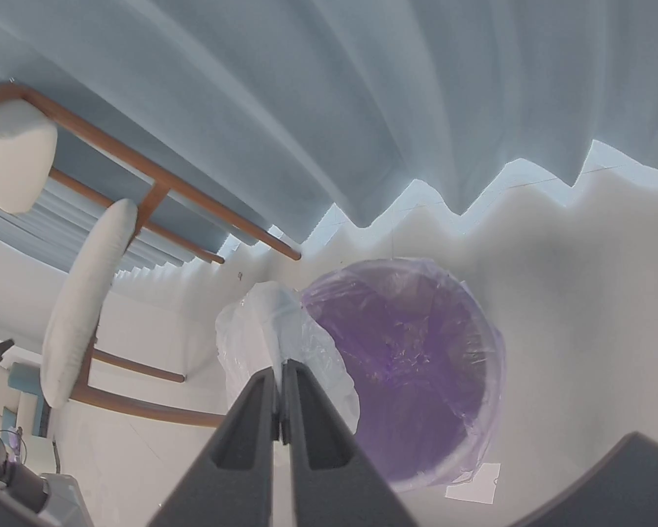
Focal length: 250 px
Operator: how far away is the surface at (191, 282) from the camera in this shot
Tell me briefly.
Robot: Somewhere near 0.900 metres.
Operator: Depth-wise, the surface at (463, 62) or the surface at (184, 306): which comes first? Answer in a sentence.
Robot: The surface at (463, 62) sits closer.
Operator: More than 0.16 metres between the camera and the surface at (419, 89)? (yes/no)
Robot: yes
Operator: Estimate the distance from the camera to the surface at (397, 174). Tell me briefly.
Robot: 0.506 metres from the camera.
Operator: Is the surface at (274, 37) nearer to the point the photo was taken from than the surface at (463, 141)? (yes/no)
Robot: yes
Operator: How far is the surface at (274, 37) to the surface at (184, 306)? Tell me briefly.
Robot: Estimated: 0.908 metres.
